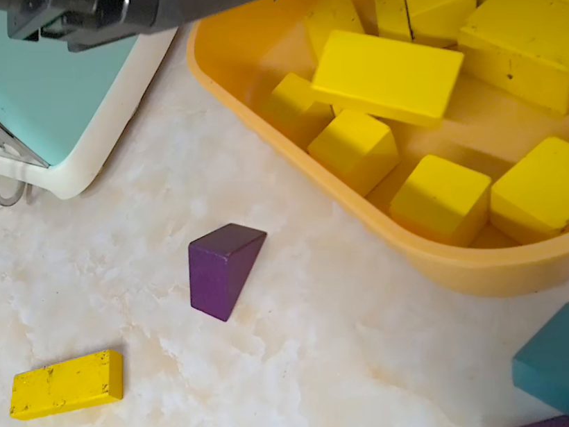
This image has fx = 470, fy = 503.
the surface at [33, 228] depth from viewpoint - 15.1in.
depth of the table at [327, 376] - 9.8in.
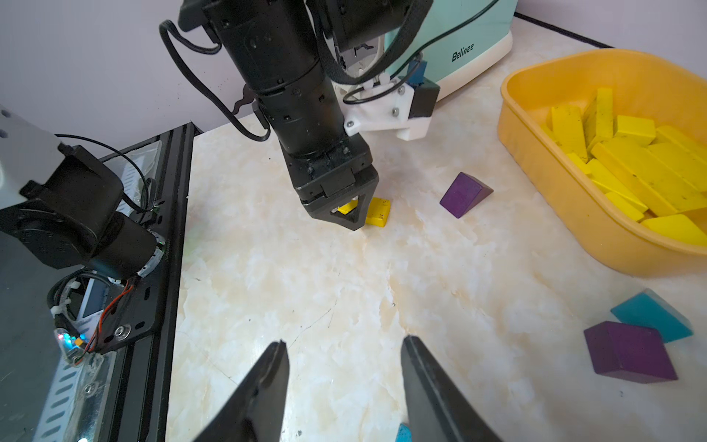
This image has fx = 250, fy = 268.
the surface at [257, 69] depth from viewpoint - 6.0in.
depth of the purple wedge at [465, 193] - 10.8in.
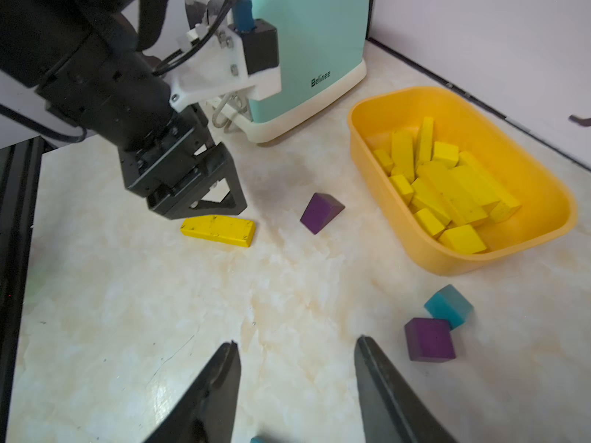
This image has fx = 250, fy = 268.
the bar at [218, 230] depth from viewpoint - 12.1in.
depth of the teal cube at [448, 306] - 8.8in.
